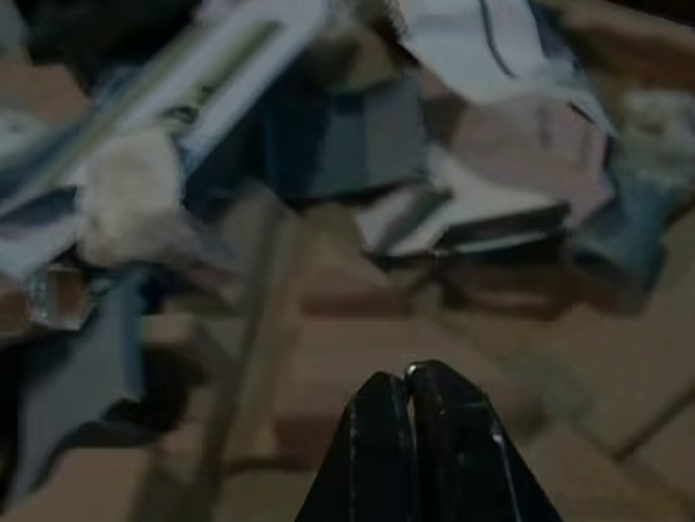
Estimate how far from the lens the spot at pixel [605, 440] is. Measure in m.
0.238 m
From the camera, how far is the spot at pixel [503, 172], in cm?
29.0 cm
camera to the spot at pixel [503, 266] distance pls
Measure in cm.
29.6 cm
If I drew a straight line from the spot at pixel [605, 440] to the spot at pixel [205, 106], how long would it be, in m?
0.195 m
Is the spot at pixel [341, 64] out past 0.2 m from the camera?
Yes
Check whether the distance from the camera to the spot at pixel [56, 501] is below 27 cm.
Yes
